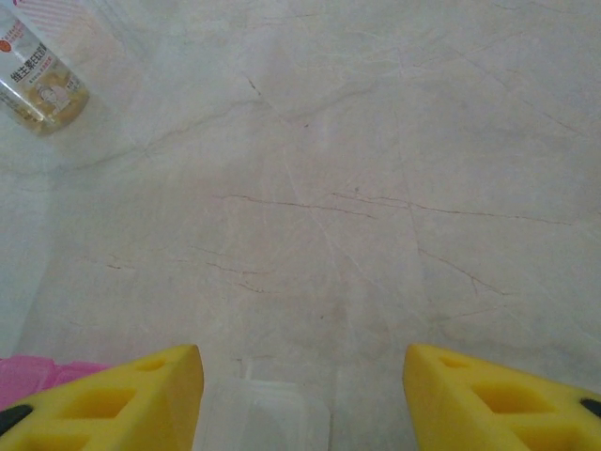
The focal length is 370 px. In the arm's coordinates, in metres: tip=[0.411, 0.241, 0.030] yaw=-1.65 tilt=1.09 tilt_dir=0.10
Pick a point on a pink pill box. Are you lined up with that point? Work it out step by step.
Pink pill box: at (25, 375)
Spot straight below the gripper: (321, 380)
Error right in the image ≈ -0.123 m
Error up in the image ≈ 0.011 m
Image right, in the arm's axes = (cos(yaw), sin(yaw)) = (cos(-1.65), sin(-1.65)) = (-0.079, -0.997)
Image up, in the arm's axes = (-sin(yaw), cos(yaw)) = (0.997, -0.079)
Move = error right × image right + error up × image up = -0.123 × (-0.079, -0.997) + 0.011 × (0.997, -0.079) = (0.021, 0.122) m
New position = tip + move = (0.411, 0.241) + (0.021, 0.122) = (0.432, 0.363) m
Length of the move = √(0.021² + 0.122²) = 0.124 m
Lined up (within 0.02 m)? 0.124 ≥ 0.02, so no
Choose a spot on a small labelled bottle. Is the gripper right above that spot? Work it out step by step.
Small labelled bottle: at (42, 94)
Spot straight below the gripper: (321, 380)
Error right in the image ≈ -0.170 m
Error up in the image ≈ 0.181 m
Image right, in the arm's axes = (cos(yaw), sin(yaw)) = (cos(-1.65), sin(-1.65)) = (-0.079, -0.997)
Image up, in the arm's axes = (-sin(yaw), cos(yaw)) = (0.997, -0.079)
Move = error right × image right + error up × image up = -0.170 × (-0.079, -0.997) + 0.181 × (0.997, -0.079) = (0.194, 0.155) m
New position = tip + move = (0.411, 0.241) + (0.194, 0.155) = (0.605, 0.396) m
Length of the move = √(0.194² + 0.155²) = 0.248 m
Lined up (within 0.02 m)? 0.248 ≥ 0.02, so no
